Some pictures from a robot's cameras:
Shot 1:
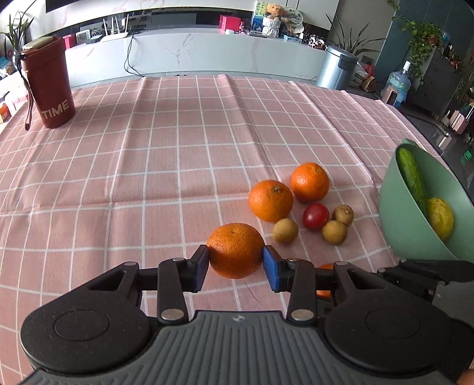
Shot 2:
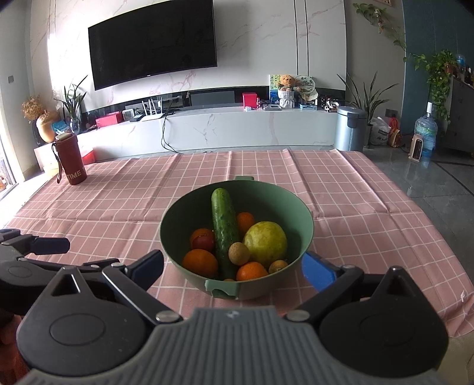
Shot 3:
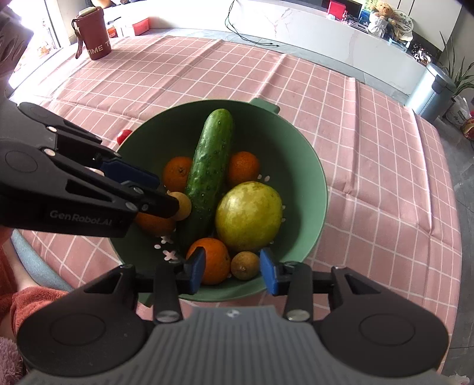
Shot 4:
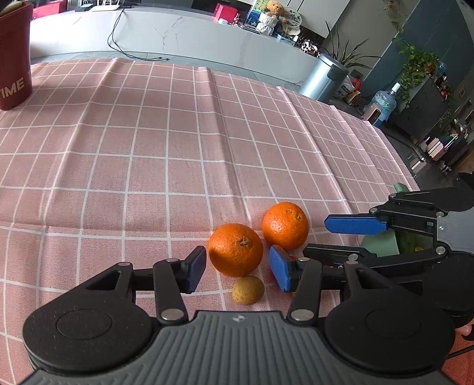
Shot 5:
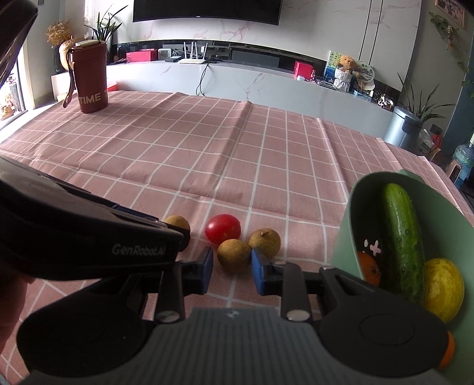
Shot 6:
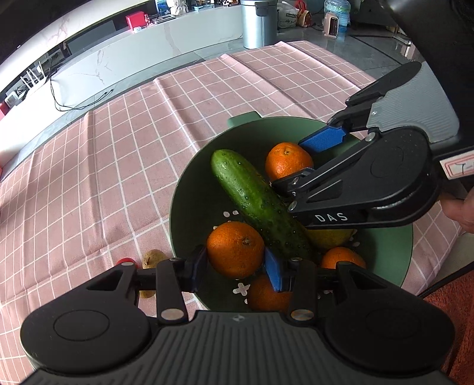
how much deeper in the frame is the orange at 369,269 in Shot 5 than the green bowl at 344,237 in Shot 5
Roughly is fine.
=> 2 cm
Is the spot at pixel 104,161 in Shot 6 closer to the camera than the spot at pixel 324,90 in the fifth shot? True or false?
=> true
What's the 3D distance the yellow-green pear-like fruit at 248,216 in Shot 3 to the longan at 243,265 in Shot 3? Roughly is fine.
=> 4 cm
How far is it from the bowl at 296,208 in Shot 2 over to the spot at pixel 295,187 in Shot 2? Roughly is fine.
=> 18 cm
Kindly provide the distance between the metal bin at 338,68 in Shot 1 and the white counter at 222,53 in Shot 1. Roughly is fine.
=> 82 cm
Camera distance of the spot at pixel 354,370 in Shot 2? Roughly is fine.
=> 3 cm
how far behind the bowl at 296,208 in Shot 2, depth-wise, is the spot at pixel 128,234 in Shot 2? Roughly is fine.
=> 7 cm
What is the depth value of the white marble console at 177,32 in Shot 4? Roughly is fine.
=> 109 cm
